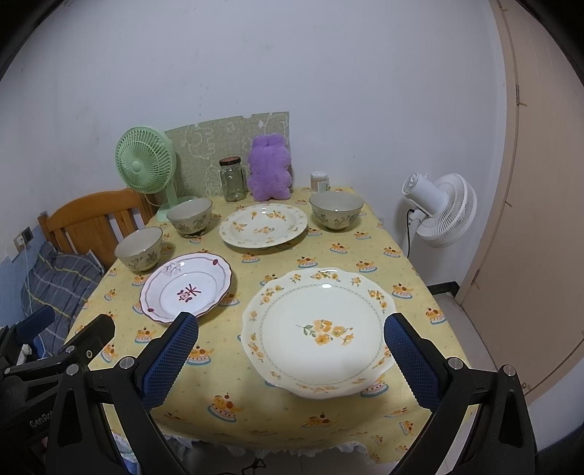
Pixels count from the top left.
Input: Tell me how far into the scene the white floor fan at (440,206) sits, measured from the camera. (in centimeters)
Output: 63.3 centimeters
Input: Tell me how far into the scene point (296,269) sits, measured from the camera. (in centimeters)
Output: 42.1 centimeters
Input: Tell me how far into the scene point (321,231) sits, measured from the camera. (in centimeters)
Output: 52.9 centimeters
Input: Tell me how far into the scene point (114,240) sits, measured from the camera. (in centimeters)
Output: 84.7 centimeters
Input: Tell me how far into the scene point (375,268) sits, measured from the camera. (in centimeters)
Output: 40.8 centimeters
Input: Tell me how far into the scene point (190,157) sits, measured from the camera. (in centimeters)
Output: 70.5 centimeters
